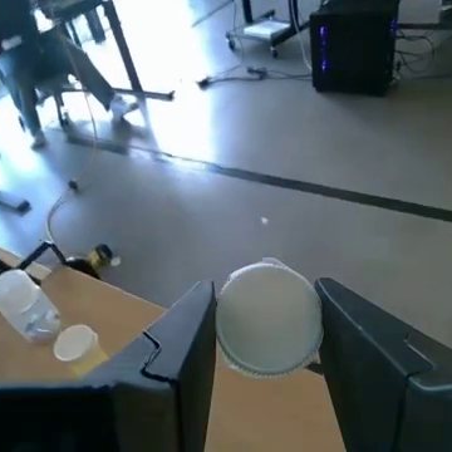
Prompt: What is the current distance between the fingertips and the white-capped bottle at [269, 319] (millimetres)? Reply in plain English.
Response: The straight-line distance between the gripper tips and the white-capped bottle at [269, 319] is 14 mm.

